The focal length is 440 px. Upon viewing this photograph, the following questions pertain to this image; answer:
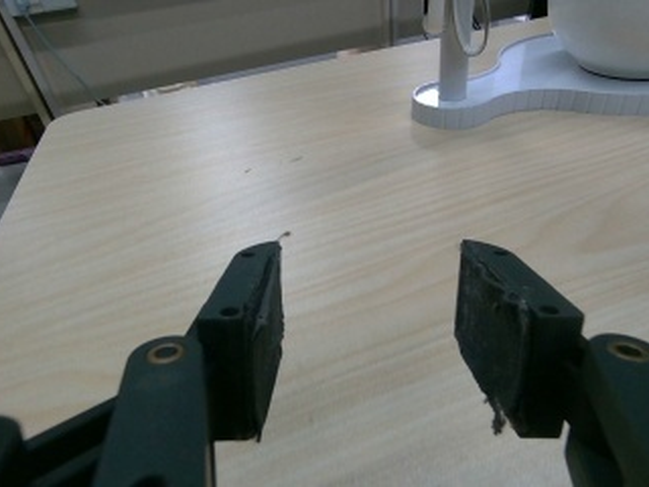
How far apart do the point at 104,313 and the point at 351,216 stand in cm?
12.8

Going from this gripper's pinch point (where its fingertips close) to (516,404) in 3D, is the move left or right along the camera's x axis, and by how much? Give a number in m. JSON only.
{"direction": "right", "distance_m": 0.021}

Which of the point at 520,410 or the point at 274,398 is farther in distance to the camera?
the point at 274,398

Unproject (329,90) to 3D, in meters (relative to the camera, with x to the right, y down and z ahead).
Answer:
(0.005, -0.135, 0.389)

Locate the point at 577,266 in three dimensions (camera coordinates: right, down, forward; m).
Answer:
(0.112, 0.010, 0.191)

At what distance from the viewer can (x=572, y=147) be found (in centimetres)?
27.3

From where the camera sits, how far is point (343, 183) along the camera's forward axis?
10.40 inches

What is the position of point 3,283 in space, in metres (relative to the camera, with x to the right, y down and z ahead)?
(-0.159, 0.020, 0.221)

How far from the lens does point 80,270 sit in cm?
22.2

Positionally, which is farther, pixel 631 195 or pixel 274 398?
pixel 631 195

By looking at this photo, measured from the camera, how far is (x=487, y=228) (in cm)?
21.8

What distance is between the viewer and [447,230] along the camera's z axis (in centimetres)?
21.9

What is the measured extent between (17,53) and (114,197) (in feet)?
4.002

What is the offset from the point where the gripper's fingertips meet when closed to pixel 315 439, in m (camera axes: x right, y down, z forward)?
(-0.016, 0.056, 0.029)

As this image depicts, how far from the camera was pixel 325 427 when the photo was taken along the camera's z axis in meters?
0.145

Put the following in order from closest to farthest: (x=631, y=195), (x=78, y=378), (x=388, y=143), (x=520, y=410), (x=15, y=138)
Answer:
(x=520, y=410) < (x=78, y=378) < (x=631, y=195) < (x=388, y=143) < (x=15, y=138)

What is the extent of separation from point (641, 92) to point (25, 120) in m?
1.933

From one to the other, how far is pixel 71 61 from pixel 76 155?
3.653 ft

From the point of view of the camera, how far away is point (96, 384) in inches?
6.59

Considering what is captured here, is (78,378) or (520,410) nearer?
(520,410)

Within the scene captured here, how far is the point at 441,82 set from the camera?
0.310m

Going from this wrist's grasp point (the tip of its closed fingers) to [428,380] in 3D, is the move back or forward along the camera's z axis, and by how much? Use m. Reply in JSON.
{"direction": "forward", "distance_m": 0.041}

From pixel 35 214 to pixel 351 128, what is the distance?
21.2 cm

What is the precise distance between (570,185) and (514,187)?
3.1 cm

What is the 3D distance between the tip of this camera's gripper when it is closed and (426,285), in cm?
8.5

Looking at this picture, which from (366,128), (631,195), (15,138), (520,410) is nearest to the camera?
(520,410)

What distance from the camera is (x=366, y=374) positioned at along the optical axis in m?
0.159
